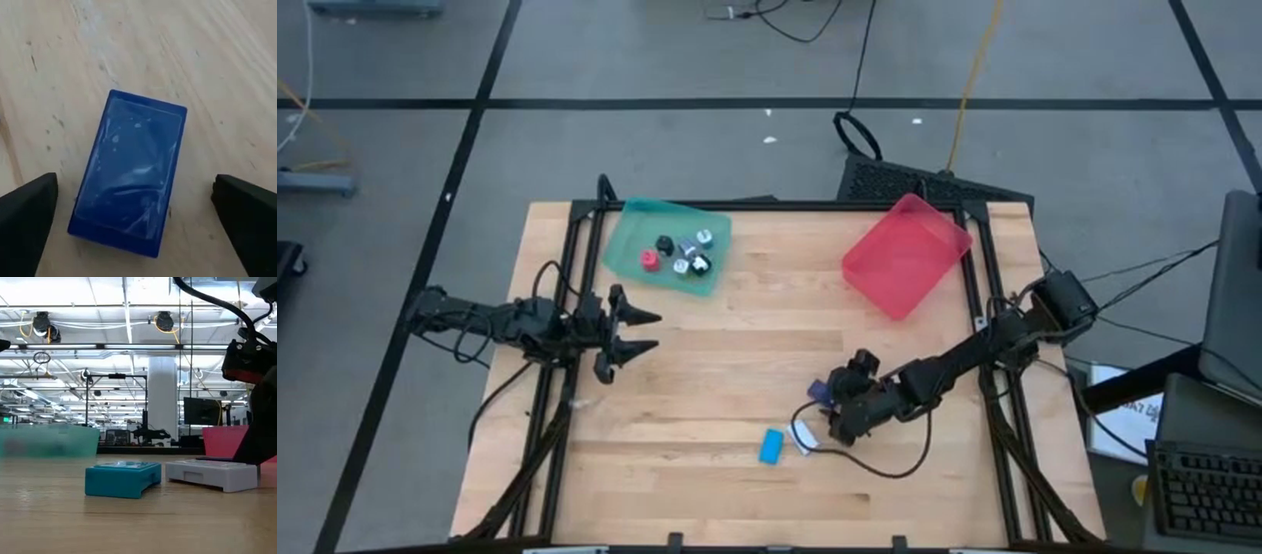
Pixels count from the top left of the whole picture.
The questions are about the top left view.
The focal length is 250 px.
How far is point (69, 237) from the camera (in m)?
0.106
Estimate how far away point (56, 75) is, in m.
0.128
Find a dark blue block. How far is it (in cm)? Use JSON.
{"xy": [131, 181], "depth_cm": 9.4}
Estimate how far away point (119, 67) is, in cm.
12.9
